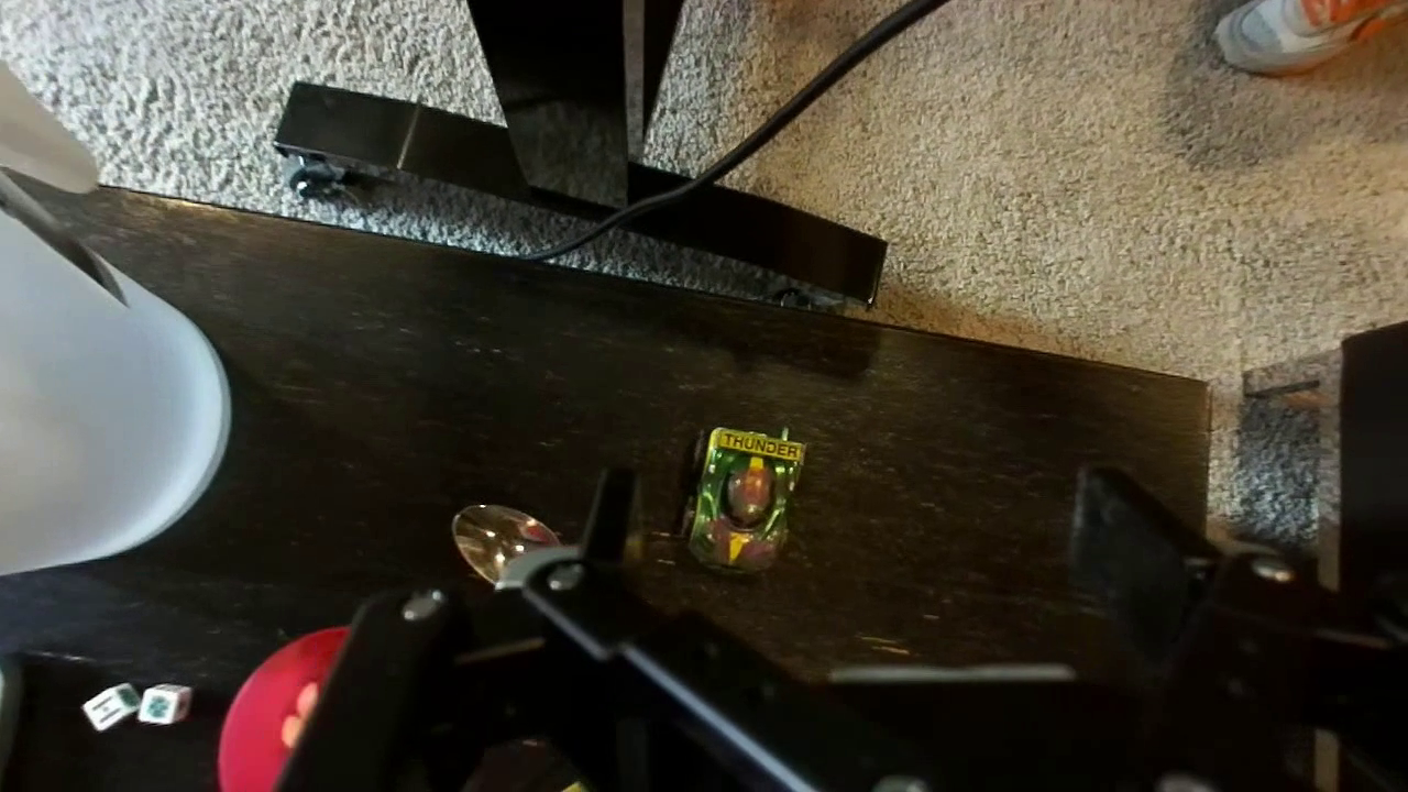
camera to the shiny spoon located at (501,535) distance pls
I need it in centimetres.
It's about 45.0 centimetres away.
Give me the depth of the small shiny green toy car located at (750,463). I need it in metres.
I'd estimate 0.456 metres.
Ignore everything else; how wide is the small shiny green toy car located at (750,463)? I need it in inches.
2.1 inches wide.
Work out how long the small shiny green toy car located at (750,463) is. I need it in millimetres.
I make the small shiny green toy car located at (750,463) about 79 millimetres.
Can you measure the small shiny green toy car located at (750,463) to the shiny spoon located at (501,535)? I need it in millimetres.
Straight line: 145 millimetres.
